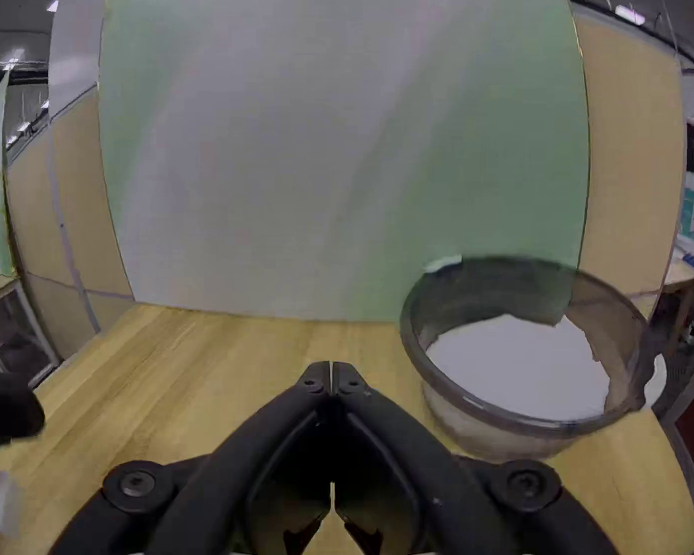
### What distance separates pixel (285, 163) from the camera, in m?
Around 0.475 meters.

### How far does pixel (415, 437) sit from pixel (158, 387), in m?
Roughly 0.542 meters in a straight line.

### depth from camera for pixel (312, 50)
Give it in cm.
The depth is 38.0 centimeters.

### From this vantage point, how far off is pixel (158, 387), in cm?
Roughly 43.2 centimeters from the viewpoint.

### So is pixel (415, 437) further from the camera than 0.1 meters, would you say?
no

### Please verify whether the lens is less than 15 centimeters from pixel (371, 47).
no

